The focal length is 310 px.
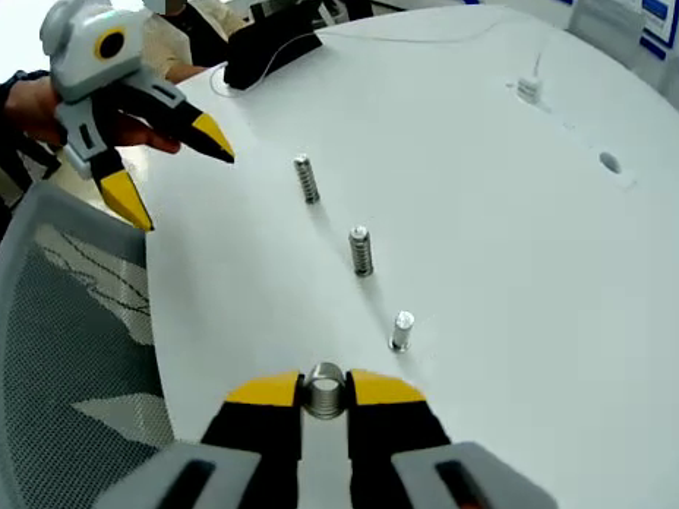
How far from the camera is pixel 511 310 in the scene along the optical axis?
0.230 meters

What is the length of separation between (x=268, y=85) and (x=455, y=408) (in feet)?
1.812

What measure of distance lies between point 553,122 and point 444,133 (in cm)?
19.4

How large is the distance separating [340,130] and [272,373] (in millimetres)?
303

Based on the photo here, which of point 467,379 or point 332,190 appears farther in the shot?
point 332,190

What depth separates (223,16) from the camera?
2.766 ft

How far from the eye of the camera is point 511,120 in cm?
35.5

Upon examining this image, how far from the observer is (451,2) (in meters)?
1.971

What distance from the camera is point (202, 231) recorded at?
32.0 centimetres

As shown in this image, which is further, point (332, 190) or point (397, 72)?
point (397, 72)

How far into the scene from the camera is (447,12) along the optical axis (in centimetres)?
64.6

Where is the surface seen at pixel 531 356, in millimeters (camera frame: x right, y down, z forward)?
(157, 86, 207)

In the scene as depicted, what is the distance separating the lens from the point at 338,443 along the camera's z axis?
0.197 meters

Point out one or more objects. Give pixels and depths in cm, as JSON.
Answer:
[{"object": "fitted spring", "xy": [308, 179], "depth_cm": 29.0}]

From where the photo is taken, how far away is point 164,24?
74.8 cm

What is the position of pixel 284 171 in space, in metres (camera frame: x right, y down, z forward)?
(-0.065, -0.098, 0.352)

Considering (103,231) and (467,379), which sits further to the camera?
(103,231)

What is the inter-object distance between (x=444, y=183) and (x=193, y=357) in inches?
11.91
